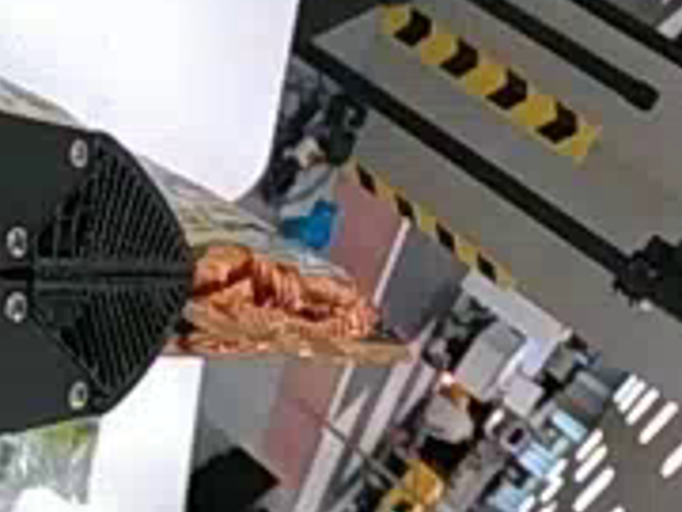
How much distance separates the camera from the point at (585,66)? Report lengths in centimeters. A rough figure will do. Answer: That's 230 cm.
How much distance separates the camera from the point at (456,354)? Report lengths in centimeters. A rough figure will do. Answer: That's 727 cm.
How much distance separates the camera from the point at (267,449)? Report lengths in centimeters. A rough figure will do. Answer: That's 504 cm.
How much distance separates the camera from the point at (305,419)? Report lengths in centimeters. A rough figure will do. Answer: That's 532 cm.
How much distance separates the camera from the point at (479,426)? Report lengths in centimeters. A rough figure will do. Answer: That's 968 cm.
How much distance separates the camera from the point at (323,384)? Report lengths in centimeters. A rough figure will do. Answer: That's 518 cm.
